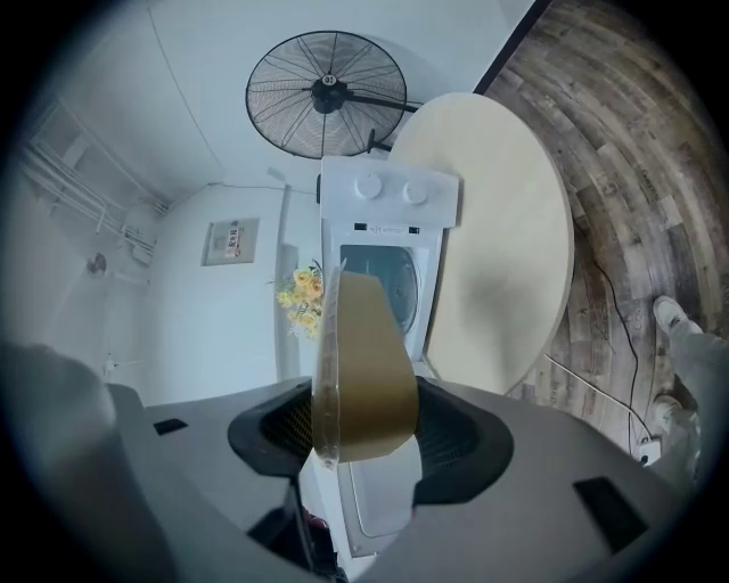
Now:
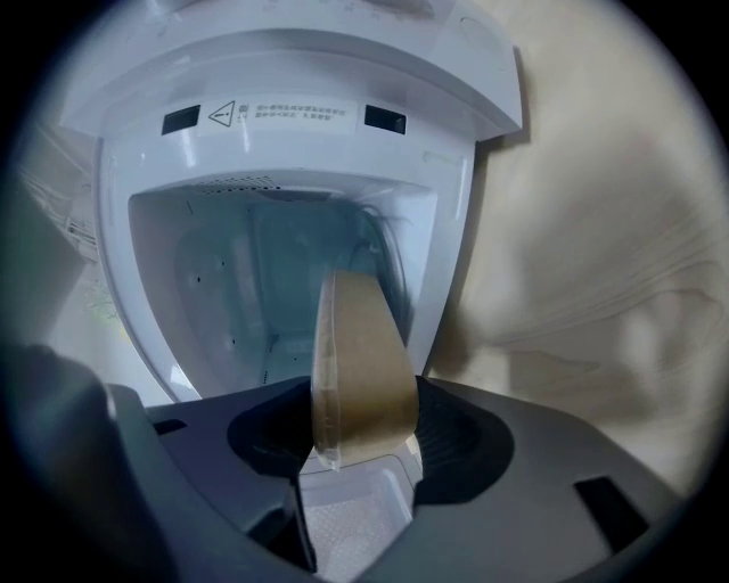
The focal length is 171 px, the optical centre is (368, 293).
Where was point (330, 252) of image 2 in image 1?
[379, 266]
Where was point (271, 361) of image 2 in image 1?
hidden
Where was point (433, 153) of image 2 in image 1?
[427, 237]
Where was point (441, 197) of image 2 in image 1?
[430, 249]
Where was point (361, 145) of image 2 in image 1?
[407, 238]
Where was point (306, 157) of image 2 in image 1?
[395, 242]
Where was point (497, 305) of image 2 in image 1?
[452, 283]
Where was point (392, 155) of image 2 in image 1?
[415, 240]
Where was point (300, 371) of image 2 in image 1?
hidden
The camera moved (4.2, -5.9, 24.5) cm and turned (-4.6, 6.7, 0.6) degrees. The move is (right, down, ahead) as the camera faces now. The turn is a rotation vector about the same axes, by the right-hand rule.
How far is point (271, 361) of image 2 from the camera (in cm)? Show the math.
Same point in image 1: hidden, so can't triangulate
Estimated depth ≈ 29.6 cm
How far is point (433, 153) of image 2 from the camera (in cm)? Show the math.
Same point in image 1: (427, 237)
Lens distortion: too large to triangulate
Estimated depth ≈ 7.8 cm
